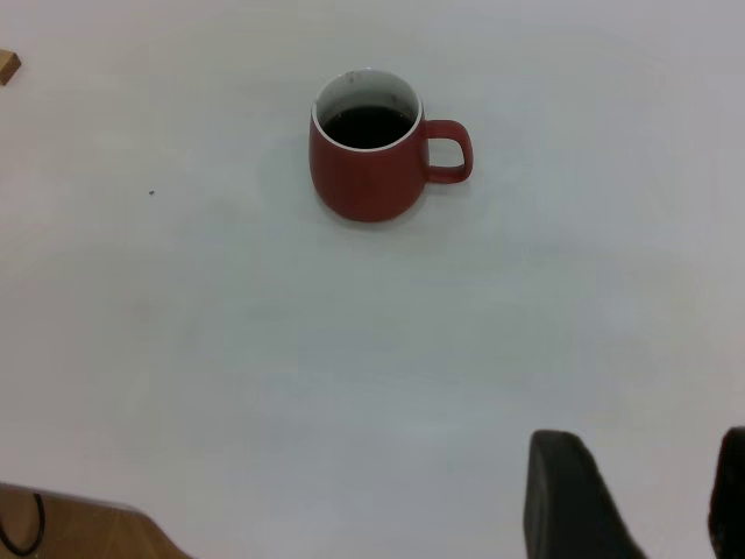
Query: teleop here, will the red cup at 363,179 fit between the pads at 4.9 centimetres open?
Result: nope
Query: Tell me the distance from the camera to the red cup at 363,179. I need it in centimeters. Leave out the unit.
Result: 51.5
